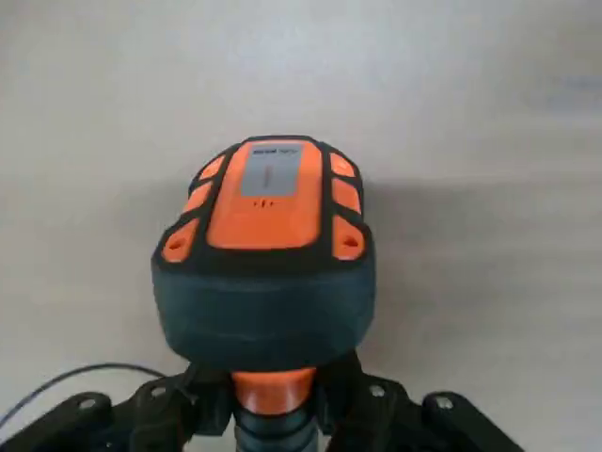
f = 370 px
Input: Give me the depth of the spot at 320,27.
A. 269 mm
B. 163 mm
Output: B
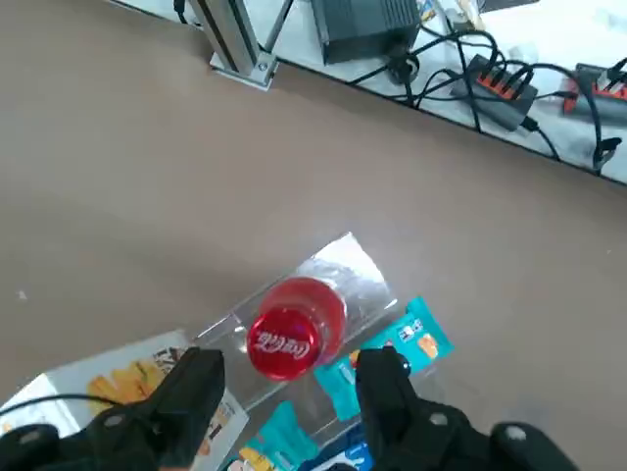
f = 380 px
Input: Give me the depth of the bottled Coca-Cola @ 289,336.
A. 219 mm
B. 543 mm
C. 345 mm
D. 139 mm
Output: D
